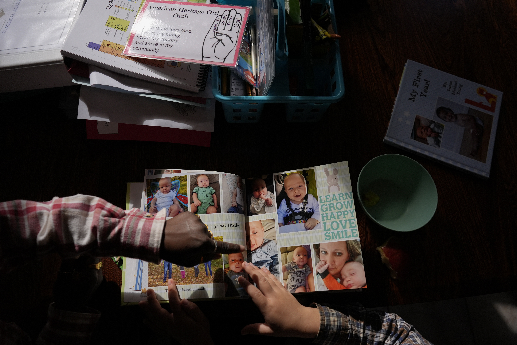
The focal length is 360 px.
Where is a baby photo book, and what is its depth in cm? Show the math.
Location: (259, 223)
Edges: (125, 258), (357, 227)
Size in the image = √((357 − 125)² + (258 − 227)²) = 234 px
True size ≈ 38.7 cm
Distance from the camera = focal length × true size / size in the image = 360 × 38.7 / 234 = 59.5 cm
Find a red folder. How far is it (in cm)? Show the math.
Location: (150, 134)
Edges: (86, 130), (209, 137)
Size in the image = √((209 − 86)² + (137 − 130)²) = 123 px
True size ≈ 21.8 cm
Distance from the camera = focal length × true size / size in the image = 360 × 21.8 / 123 = 63.8 cm
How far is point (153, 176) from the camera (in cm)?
61.1
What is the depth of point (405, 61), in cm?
69.7
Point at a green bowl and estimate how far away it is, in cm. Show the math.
Location: (398, 192)
Edges: (366, 163), (428, 221)
Size in the image = √((428 − 366)² + (221 − 163)²) = 85 px
True size ≈ 14.4 cm
Distance from the camera = focal length × true size / size in the image = 360 × 14.4 / 85 = 61.0 cm
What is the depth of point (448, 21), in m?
0.718
